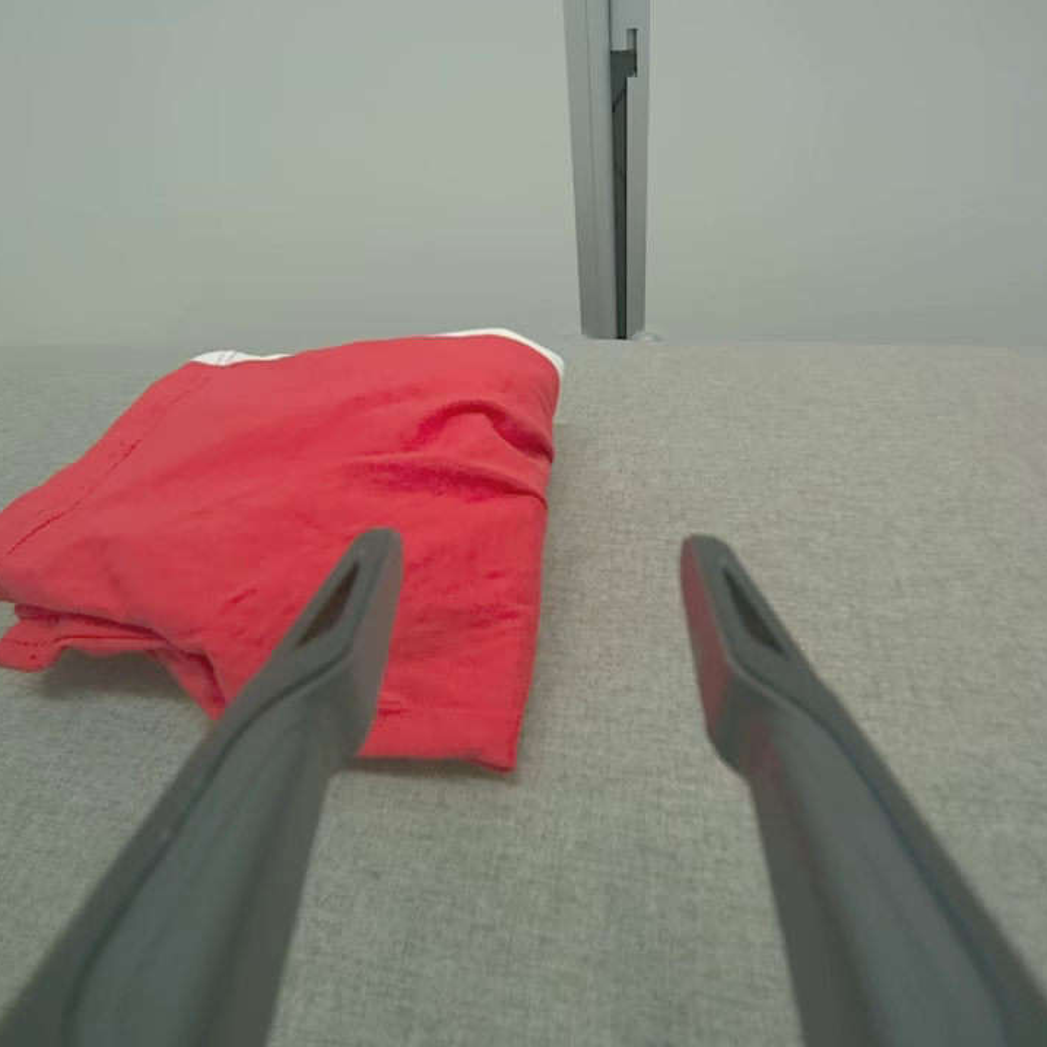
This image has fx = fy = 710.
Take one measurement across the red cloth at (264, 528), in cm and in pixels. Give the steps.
Actual size ≈ 16.8 cm
Edges: (10, 505), (539, 554)
Size in the image = √((539 - 10)² + (554 - 505)²) = 531 px
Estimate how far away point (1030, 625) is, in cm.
20.6
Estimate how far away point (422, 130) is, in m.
0.628
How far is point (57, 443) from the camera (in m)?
0.341
